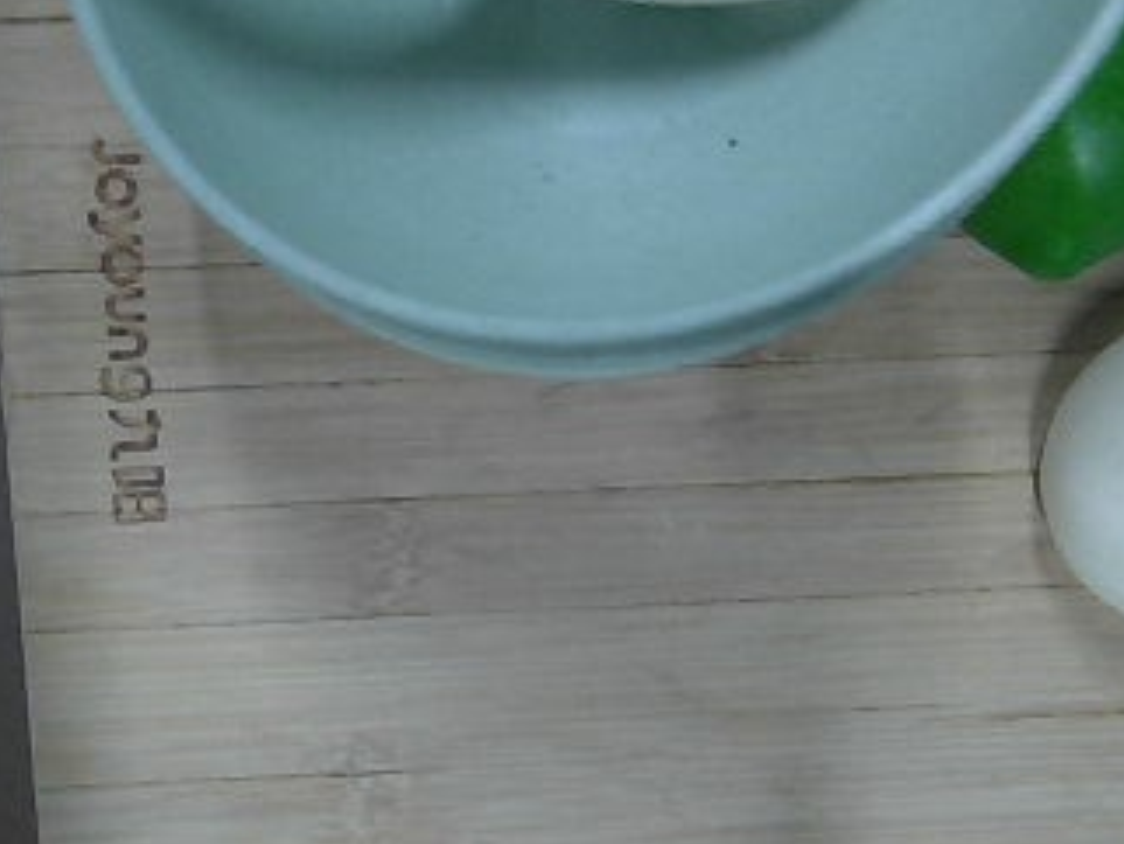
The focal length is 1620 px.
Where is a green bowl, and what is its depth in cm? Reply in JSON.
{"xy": [512, 173], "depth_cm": 23.9}
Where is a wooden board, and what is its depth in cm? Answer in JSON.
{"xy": [467, 653], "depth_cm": 30.9}
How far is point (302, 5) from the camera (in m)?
0.237
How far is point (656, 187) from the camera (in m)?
0.234
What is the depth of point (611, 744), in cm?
31.3
